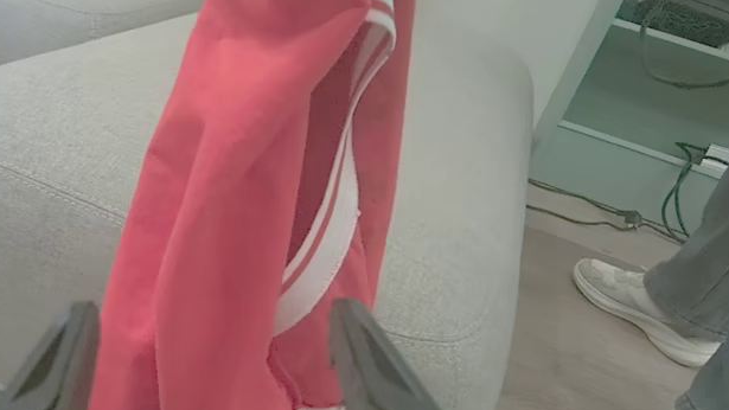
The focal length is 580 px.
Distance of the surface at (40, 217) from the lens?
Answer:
419mm
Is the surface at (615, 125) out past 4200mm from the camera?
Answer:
no
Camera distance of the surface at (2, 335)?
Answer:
447mm
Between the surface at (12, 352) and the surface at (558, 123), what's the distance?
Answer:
1566mm
